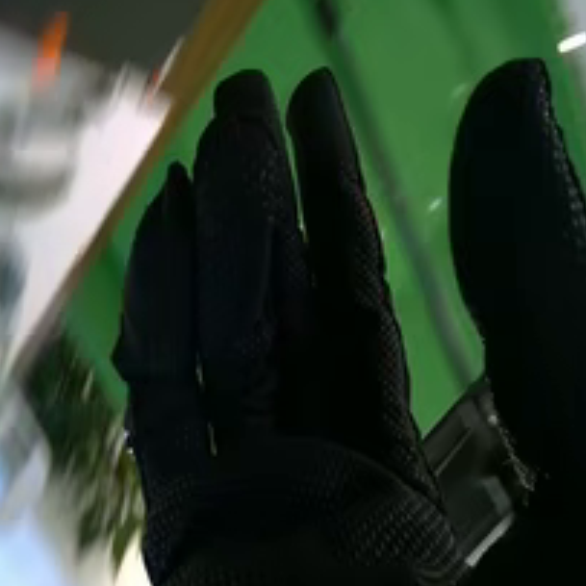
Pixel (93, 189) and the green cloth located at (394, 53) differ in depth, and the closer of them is pixel (93, 189).
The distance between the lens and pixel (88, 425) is 2.681 m.
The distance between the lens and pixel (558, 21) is 1.119 m.
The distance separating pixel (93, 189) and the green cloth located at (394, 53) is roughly 1.082 m.
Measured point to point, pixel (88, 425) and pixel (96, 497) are 0.361 m apart.
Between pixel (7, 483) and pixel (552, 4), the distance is 3.450 m.
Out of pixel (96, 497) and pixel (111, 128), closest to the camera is pixel (111, 128).
